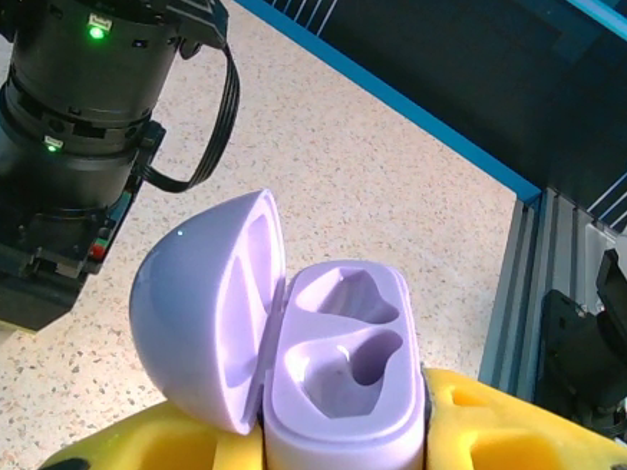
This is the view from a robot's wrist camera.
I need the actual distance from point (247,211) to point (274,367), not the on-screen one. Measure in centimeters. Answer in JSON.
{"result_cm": 2.4}
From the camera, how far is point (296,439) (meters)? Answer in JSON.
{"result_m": 0.064}
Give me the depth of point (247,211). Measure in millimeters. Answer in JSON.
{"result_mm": 84}
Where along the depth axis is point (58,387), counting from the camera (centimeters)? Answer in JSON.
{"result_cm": 30.1}
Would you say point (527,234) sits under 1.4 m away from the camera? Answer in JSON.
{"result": true}
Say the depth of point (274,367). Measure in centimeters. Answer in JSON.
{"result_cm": 7.4}
